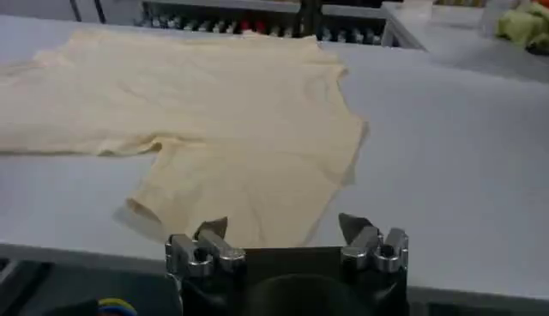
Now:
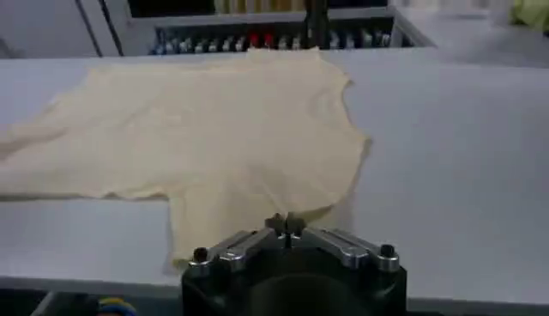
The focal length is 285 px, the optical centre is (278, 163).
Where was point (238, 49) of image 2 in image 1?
[229, 33]
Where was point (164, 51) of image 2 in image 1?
[151, 27]
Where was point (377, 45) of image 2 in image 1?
[369, 44]
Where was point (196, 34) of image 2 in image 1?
[185, 15]
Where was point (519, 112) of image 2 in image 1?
[499, 118]
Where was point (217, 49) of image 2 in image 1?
[207, 31]
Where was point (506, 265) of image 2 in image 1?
[480, 258]
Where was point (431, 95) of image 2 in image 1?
[419, 94]
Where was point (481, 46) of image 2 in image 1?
[468, 54]
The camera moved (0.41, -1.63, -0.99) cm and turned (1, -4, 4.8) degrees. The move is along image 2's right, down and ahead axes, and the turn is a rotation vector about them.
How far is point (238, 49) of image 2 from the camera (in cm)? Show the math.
Same point in image 1: (229, 33)
Lens distortion: small
With the camera's turn undone = (229, 33) rotated by (-1, 4, -4.8) degrees = (239, 44)
Disparity in y = 44 - 49 = -5 px, too small to triangulate
Estimated depth: about 143.0 cm
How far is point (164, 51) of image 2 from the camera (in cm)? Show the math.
Same point in image 1: (151, 27)
Lens distortion: small
With the camera's turn undone = (151, 27) rotated by (-1, 4, -4.8) degrees = (165, 47)
Disparity in y = 47 - 51 = -4 px, too small to triangulate
Estimated depth: about 148.4 cm
